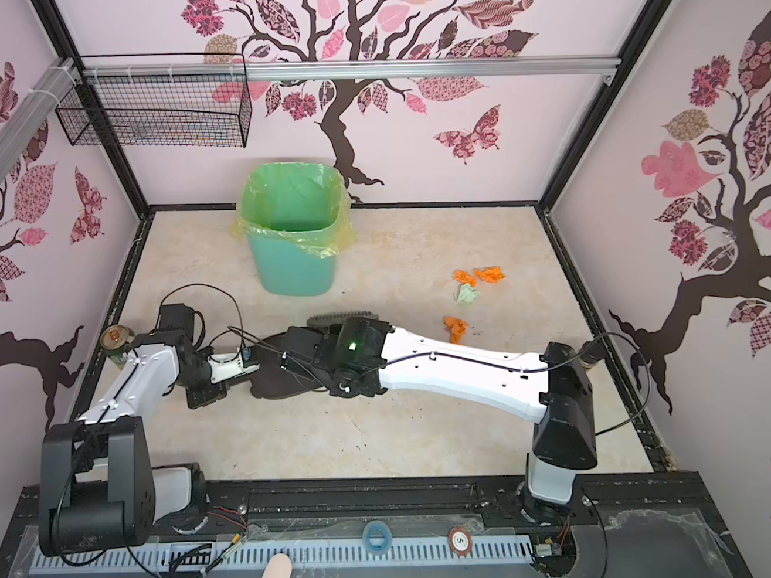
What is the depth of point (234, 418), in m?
0.86
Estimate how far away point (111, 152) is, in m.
1.07
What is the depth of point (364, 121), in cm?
108.0
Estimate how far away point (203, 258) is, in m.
1.12
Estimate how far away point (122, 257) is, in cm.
117.2
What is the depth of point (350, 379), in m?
0.50
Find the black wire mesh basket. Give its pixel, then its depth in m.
(121, 99), 0.954 m
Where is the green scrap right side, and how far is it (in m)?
(466, 293), 1.032 m
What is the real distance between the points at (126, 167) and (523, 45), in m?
1.01
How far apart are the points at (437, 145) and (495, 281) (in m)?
0.39
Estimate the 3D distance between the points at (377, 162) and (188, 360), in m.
0.75
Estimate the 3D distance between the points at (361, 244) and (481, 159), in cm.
40.9
